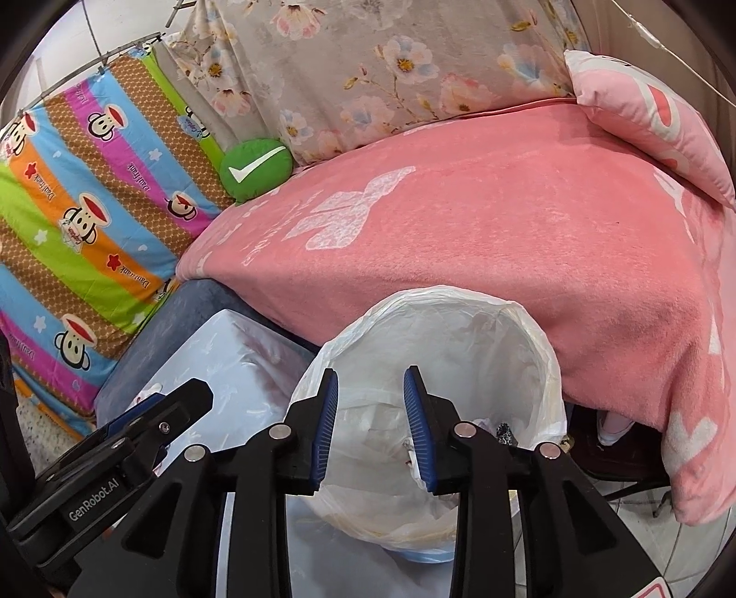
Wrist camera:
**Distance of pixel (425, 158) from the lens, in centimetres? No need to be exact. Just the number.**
54

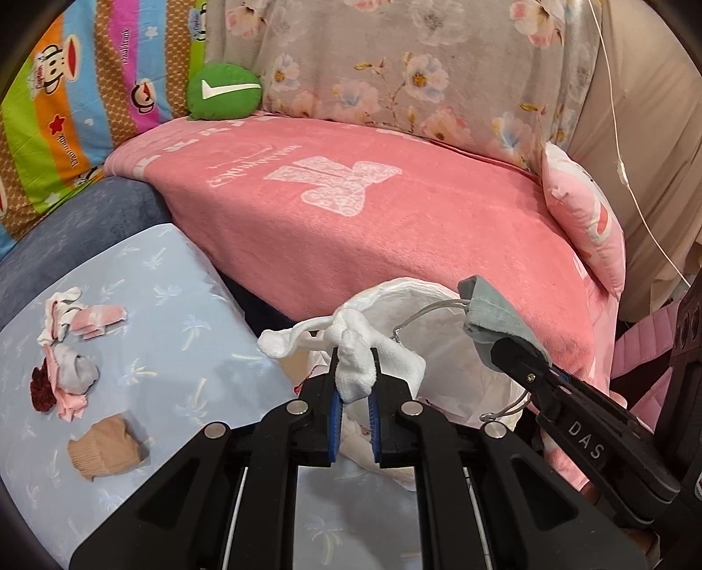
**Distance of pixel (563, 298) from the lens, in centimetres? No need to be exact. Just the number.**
35

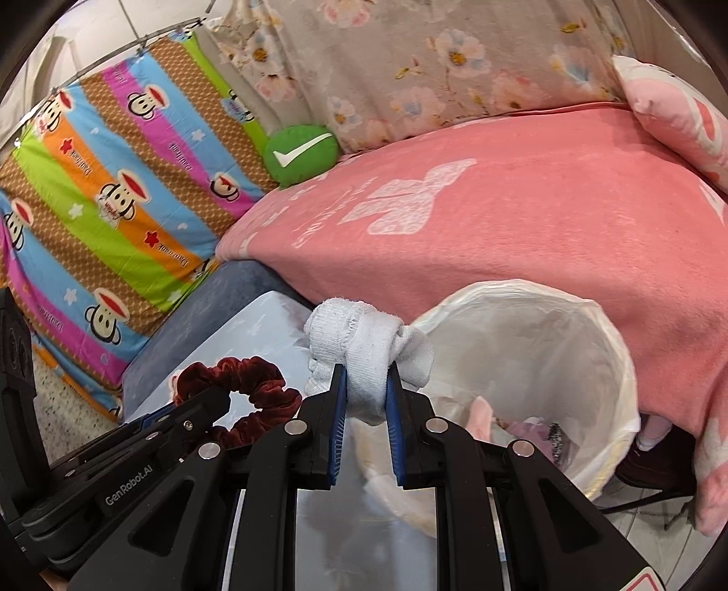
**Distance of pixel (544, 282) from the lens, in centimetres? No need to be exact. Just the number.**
25

